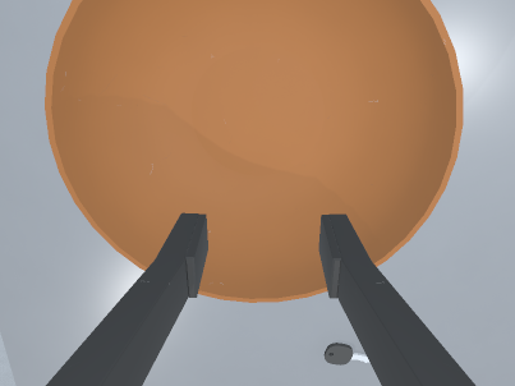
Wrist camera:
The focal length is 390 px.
Operator check: the spot at pixel (188, 322) left or right of TCP?
(A) right
(B) left

(B)

tool tip to the key, distance please
(A) 13.7 inches
(B) 6.3 inches
(C) 9.3 inches
(D) 4.3 inches

(C)

Should the arm shift up or down, in the image from its camera, to be aimed at the bowl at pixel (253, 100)?
(A) up
(B) down

(A)

Are the gripper and the spot at pixel (203, 150) aligned to within 0.9 inches?
(A) Yes
(B) No

(B)

Estimate how much forward motion is left before the fingertips come level with the spot at pixel (203, 150).
(A) 9.3 inches
(B) 4.4 inches

(B)

Which way is the spot at pixel (175, 141) from the fingertips, left or right, and how far?
(A) right by 2.1 inches
(B) left by 2.1 inches

(B)

in gripper frame, up/down to the spot at pixel (188, 322)?
(A) down by 6.4 inches
(B) up by 6.4 inches

(A)

